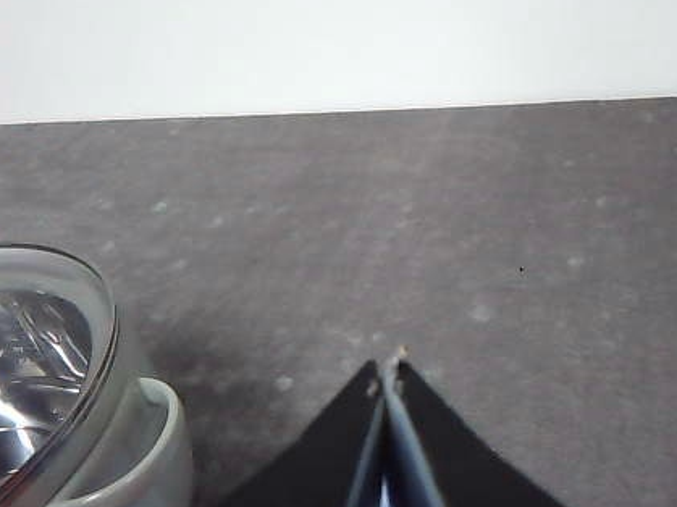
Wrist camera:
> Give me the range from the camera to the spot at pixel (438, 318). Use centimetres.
The distance between the lens and the spot at pixel (438, 318) is 51.9 cm.
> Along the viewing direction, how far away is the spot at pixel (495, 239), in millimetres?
Measured from the camera, the spot at pixel (495, 239) is 581 mm away.
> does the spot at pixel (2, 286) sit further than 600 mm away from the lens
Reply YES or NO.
NO.
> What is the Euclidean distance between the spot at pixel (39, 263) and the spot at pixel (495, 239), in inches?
The actual distance between the spot at pixel (39, 263) and the spot at pixel (495, 239) is close to 13.1 in.
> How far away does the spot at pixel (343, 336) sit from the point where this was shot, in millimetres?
The spot at pixel (343, 336) has a depth from the camera of 523 mm.
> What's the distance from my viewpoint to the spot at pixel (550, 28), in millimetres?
The range from the camera to the spot at pixel (550, 28) is 724 mm.
